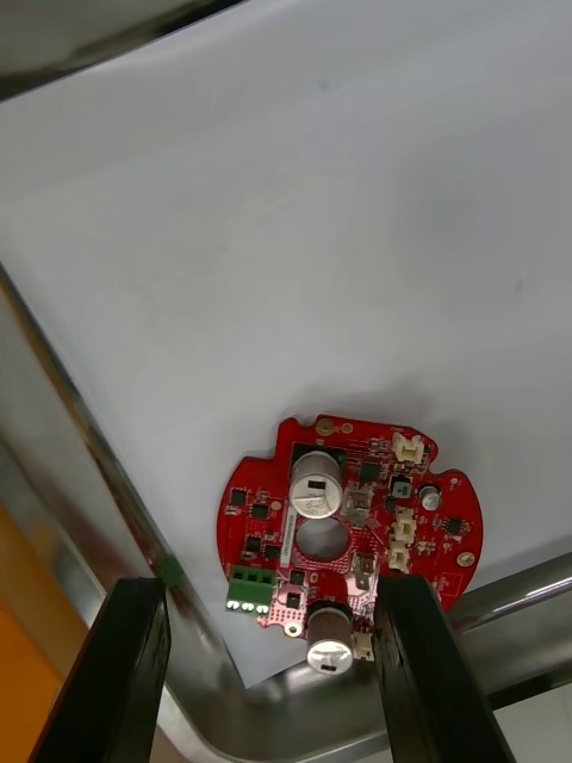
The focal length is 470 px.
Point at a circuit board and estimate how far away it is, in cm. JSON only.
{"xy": [392, 507], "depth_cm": 15.4}
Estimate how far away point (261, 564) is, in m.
0.17
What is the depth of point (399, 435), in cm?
14.6
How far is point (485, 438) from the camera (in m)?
0.16
